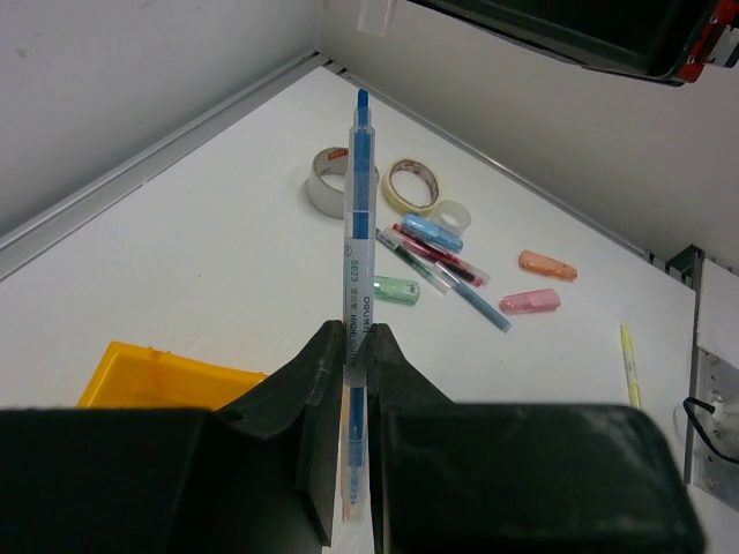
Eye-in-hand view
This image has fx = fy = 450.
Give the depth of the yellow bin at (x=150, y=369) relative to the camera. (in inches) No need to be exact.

14 inches

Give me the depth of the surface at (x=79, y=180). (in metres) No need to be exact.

0.51 metres

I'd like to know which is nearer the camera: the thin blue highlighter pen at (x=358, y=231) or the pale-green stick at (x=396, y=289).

the thin blue highlighter pen

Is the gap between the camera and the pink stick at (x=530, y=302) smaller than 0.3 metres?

nope

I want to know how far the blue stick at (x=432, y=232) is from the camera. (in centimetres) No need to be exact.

58 centimetres

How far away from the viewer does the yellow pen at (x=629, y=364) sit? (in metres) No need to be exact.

0.57 metres

